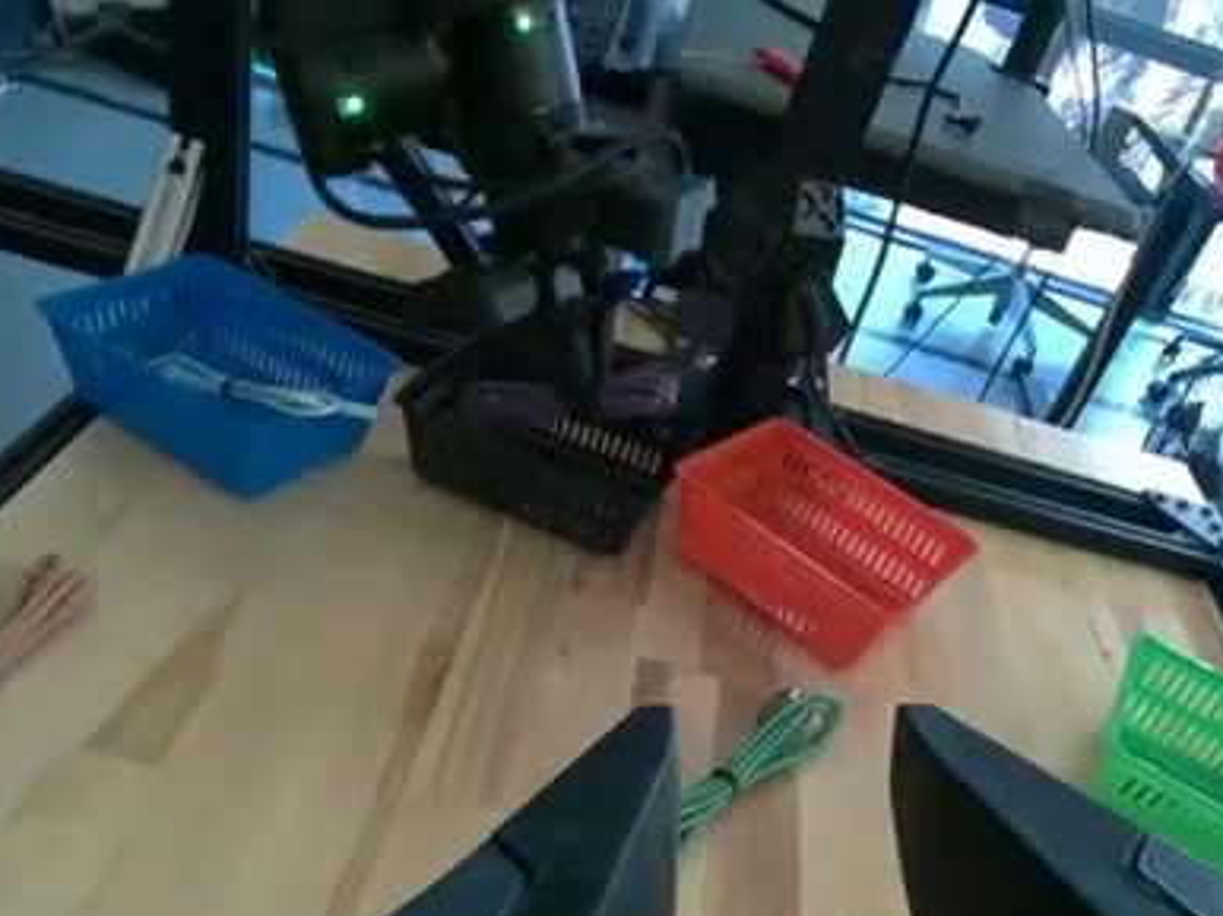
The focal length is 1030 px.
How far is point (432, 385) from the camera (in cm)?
58.6
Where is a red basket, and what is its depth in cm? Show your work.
Location: (777, 486)
Edges: (699, 453), (908, 607)
Size in pixels = √((908 − 699)² + (607 − 453)²) = 260 px
Actual size ≈ 16.0 cm
Distance = focal length × actual size / size in pixels = 1030 × 16.0 / 260 = 63.4 cm
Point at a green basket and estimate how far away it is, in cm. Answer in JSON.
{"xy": [1211, 755], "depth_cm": 58.1}
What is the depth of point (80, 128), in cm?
273.9
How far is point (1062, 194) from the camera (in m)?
0.941
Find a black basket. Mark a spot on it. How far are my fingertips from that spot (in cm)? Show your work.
Where the fingertips would meet: pixel (801, 742), depth ≈ 10.9 cm
Black basket: pixel (571, 473), depth ≈ 56.0 cm
Forward = object depth − fingertip depth = 56.0 − 10.9 = 45.1 cm
Right of the fingertips ≈ -8.1 cm
Down from the fingertips ≈ -7.0 cm
Total distance = √(forward² + right² + down²) = √(45.1² + (-8.1)² + (-7.0)²) = 46.4 cm
